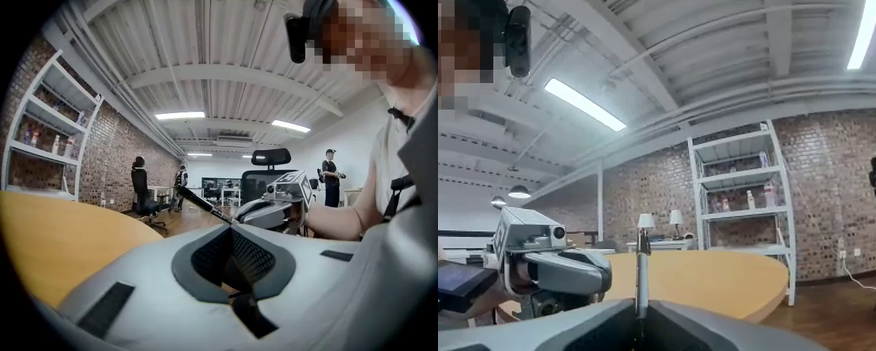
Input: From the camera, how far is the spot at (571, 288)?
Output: 0.1 m
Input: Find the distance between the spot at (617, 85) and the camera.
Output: 2.3 m
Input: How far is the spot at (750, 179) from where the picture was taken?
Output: 1.9 m
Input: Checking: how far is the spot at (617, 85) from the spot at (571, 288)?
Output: 2.6 m
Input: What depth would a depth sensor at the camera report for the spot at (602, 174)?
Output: 3.5 m
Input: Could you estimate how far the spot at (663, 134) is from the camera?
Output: 3.0 m
